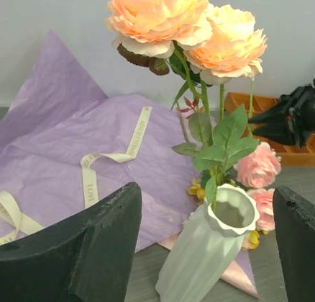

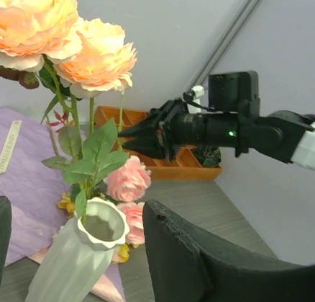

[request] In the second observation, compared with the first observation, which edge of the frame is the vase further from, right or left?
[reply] Right.
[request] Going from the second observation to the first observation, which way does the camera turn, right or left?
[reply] Left.
